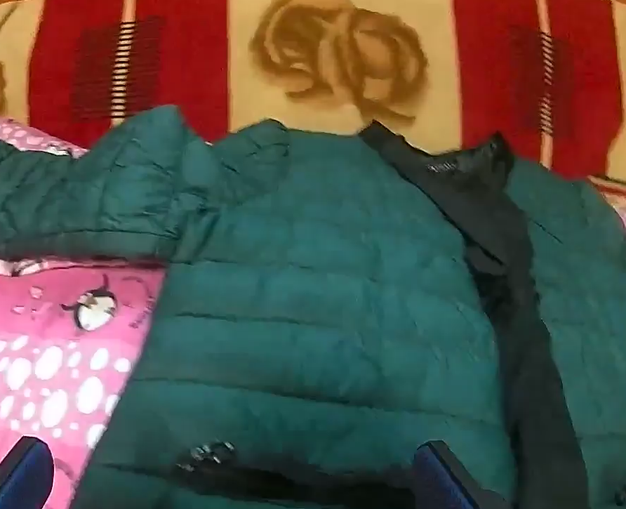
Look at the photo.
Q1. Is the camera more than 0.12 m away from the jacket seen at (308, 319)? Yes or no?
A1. yes

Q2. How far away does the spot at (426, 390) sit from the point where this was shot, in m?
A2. 0.22 m

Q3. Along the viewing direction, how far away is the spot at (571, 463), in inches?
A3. 8 in

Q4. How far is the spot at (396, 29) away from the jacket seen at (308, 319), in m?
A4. 0.39 m

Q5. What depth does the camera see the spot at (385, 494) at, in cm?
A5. 17 cm

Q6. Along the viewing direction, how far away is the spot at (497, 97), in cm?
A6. 47 cm

